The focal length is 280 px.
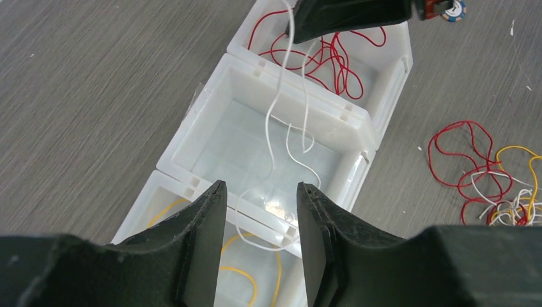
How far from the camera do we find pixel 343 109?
25.1 cm

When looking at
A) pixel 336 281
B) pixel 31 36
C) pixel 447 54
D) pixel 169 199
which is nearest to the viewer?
pixel 336 281

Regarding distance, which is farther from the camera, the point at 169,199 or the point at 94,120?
the point at 94,120

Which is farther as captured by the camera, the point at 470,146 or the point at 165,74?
the point at 470,146

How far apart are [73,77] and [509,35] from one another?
56.6 cm

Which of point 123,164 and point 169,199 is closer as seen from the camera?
point 169,199

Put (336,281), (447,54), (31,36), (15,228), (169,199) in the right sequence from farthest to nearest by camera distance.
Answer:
(447,54), (31,36), (15,228), (169,199), (336,281)

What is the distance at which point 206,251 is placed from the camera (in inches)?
3.52

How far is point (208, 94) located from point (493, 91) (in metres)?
0.370

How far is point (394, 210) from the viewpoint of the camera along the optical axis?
319mm

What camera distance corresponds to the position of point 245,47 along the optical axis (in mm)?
263

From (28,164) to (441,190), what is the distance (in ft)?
1.531

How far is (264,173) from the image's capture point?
31.2cm

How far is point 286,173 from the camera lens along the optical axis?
31.4cm

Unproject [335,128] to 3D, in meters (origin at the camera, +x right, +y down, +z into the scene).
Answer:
(0.063, -0.025, 0.269)

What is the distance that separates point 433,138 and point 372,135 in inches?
4.75

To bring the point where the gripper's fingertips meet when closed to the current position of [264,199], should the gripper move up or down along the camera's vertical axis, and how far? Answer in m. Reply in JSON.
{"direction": "down", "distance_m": 0.032}

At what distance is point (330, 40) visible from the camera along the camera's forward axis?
13.32 inches

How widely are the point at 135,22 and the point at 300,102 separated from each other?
9.32 inches

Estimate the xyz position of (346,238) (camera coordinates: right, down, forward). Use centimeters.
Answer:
(1.9, 2.2, 7.0)

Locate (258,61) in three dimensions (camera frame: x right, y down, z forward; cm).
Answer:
(-1.1, -8.5, 25.2)

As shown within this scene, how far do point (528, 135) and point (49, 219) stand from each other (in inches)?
22.69

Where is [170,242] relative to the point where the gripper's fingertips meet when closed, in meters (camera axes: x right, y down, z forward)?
(-0.022, 0.004, -0.080)

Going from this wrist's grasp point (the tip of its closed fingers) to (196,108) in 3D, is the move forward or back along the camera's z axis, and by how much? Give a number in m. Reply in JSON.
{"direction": "forward", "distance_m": 0.089}

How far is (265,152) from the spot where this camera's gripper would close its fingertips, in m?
0.168

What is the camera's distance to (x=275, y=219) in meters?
0.228

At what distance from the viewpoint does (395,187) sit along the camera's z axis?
324mm
